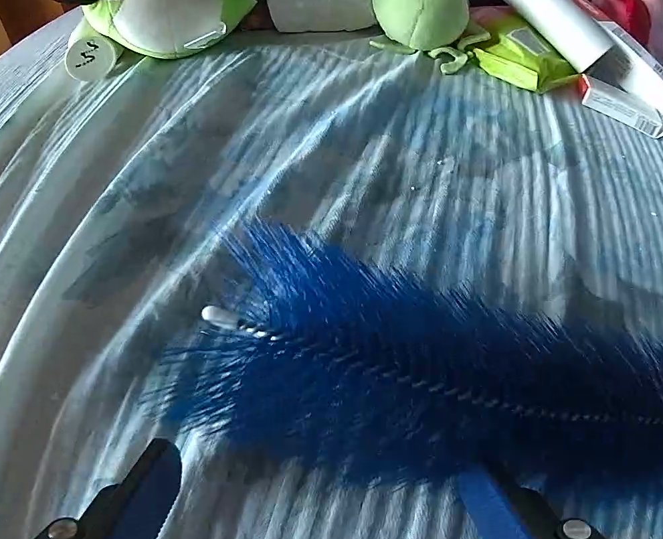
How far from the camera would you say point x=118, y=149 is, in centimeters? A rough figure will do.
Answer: 21 cm
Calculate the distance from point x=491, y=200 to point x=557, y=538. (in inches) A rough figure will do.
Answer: 6 in
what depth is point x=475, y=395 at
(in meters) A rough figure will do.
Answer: 0.11 m
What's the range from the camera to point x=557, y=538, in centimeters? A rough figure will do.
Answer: 6 cm
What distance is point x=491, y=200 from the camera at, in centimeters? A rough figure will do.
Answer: 18 cm
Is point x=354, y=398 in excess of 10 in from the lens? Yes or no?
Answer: no
